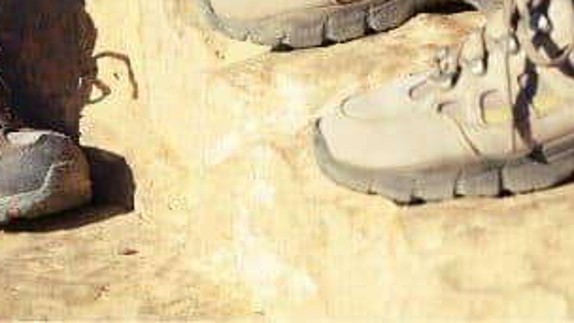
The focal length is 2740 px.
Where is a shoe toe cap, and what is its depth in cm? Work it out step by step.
Location: (389, 131)
Opposite edges: (316, 125), (461, 136)
Size in pixels = √((461 − 316)² + (136 − 125)²) = 145 px
True size ≈ 8.1 cm
Depth = focal length × true size / size in pixels = 2740 × 8.1 / 145 = 153.1 cm
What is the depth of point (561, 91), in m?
1.48
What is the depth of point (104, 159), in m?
1.86
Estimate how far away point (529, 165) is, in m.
1.49
